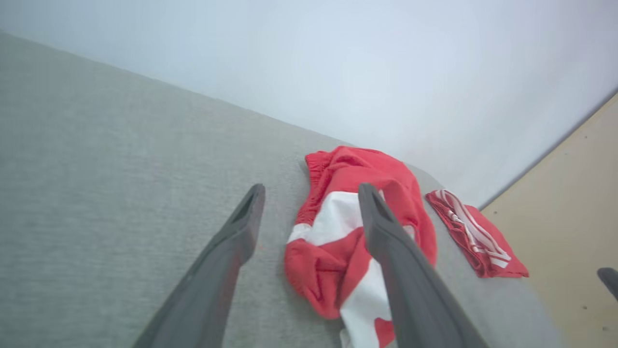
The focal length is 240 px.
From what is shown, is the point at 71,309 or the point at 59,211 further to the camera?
the point at 59,211

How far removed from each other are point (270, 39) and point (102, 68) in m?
0.311

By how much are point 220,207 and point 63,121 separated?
0.151 metres

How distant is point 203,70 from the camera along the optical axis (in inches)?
19.04

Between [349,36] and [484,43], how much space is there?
0.375 metres

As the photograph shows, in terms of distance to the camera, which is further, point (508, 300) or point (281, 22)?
point (281, 22)

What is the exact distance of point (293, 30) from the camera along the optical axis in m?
0.476

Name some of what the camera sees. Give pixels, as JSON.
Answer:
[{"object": "garment", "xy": [332, 168]}]

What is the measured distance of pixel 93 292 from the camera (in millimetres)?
123

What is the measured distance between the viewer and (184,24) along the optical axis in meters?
0.422

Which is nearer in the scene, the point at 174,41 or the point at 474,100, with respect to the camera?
the point at 174,41

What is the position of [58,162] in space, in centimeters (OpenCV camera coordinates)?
(-18.3, -1.6, 15.8)

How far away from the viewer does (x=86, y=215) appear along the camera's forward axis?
0.477 feet

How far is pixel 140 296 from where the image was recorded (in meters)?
0.133

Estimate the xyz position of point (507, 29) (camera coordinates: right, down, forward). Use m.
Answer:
(0.504, -0.398, 0.564)

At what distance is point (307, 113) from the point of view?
0.611 metres

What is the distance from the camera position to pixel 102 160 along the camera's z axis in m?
0.177

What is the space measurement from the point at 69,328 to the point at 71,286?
2.2 centimetres
